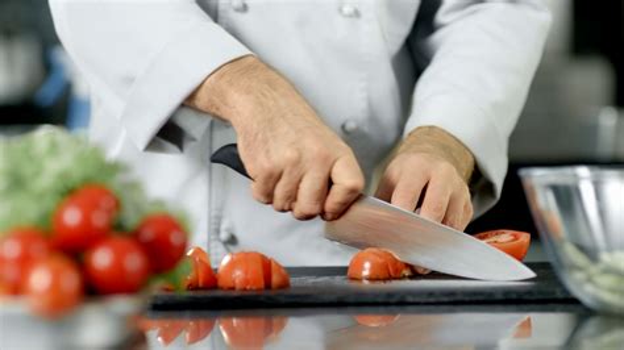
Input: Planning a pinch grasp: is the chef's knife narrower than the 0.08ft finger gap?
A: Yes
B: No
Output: B
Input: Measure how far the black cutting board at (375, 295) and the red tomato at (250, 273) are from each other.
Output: 0.4ft
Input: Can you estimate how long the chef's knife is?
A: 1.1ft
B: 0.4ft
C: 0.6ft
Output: A
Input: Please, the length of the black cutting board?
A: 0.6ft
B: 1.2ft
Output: B
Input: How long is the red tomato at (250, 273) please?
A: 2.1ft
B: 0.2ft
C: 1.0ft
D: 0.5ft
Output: B
